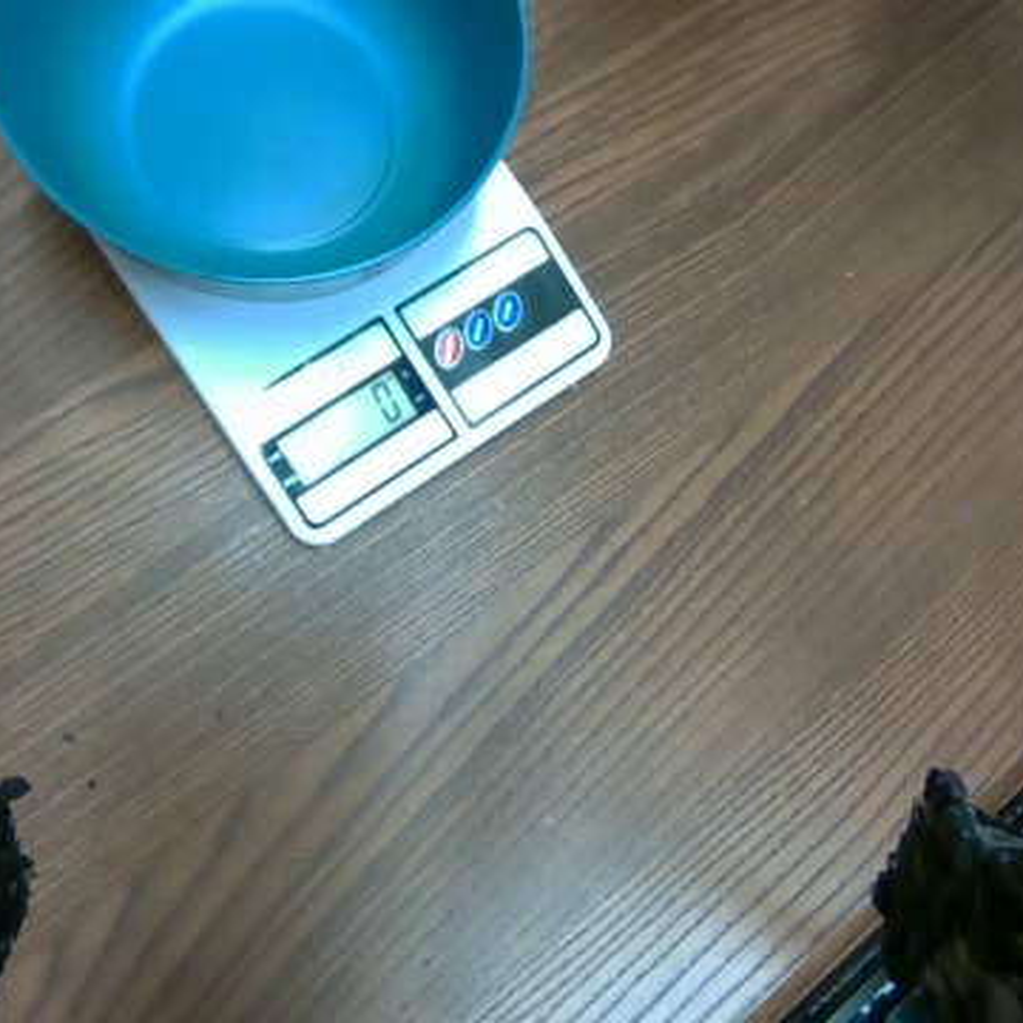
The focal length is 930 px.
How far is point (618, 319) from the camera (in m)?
0.397
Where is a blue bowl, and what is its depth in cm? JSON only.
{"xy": [260, 137], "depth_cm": 34.6}
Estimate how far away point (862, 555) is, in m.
0.402
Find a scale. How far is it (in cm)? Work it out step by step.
Pixel: (362, 382)
Opposite edges: (205, 405), (523, 196)
Span in pixels = sqrt((523 - 205)^2 + (405 - 196)^2) = 381 px
Real span: about 15.1 cm
Distance from the camera = focal length * real span / span in pixels = 930 * 15.1 / 381 = 36.9 cm
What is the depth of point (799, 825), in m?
0.382
